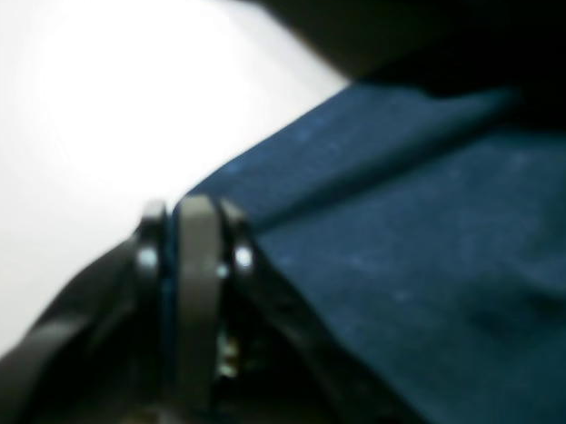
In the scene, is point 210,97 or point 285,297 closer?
point 285,297

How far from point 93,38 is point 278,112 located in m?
0.051

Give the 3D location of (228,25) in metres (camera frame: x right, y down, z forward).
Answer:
(-0.015, -0.049, 0.134)

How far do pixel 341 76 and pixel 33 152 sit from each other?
0.272 feet

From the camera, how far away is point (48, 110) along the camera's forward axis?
0.114m

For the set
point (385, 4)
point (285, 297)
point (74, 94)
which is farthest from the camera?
point (385, 4)

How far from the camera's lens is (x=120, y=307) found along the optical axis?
81mm

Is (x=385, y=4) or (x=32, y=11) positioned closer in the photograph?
(x=32, y=11)

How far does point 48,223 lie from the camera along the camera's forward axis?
10.8 cm

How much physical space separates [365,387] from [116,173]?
0.252ft

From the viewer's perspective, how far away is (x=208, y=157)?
125 millimetres

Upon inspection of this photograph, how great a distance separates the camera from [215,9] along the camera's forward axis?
0.440ft

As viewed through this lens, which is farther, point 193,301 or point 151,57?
point 151,57

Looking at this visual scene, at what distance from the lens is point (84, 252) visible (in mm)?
109

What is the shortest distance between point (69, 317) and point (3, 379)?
17 mm

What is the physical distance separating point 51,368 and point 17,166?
6.4 cm

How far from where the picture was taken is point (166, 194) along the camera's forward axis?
11.9 centimetres

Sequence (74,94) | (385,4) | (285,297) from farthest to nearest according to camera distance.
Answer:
(385,4) → (74,94) → (285,297)

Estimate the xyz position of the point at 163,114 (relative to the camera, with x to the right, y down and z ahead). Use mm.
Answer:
(-30, -24, 123)

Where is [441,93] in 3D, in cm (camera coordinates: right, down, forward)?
(4.1, -3.1, 14.9)

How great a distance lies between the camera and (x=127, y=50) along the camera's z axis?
0.407ft

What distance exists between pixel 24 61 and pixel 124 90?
2.5 cm

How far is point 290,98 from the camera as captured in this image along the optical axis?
0.136 meters
